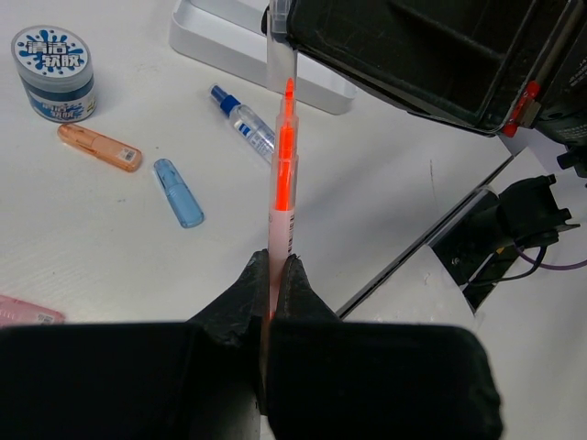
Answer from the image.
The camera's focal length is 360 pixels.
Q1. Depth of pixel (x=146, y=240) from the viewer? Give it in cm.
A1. 37.8 cm

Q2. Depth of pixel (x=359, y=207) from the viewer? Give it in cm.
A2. 50.8 cm

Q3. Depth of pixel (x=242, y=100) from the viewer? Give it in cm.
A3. 48.9 cm

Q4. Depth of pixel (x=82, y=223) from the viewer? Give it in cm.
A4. 35.9 cm

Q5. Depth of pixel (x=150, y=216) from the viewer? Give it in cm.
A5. 38.8 cm

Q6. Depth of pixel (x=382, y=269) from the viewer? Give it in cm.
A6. 48.8 cm

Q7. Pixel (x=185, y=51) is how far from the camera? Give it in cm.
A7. 46.9 cm

